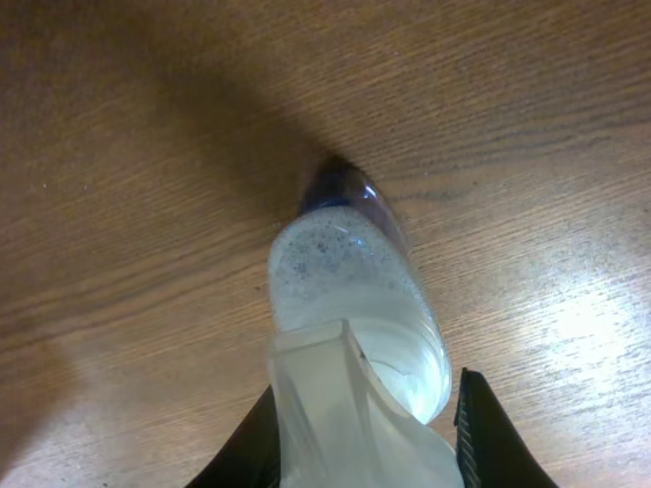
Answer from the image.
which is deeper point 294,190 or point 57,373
point 57,373
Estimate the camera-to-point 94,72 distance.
0.216 m
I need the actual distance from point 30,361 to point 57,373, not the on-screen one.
0.017 m
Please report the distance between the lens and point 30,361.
0.270 m
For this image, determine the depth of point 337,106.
0.211 m
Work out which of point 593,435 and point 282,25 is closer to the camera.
point 282,25
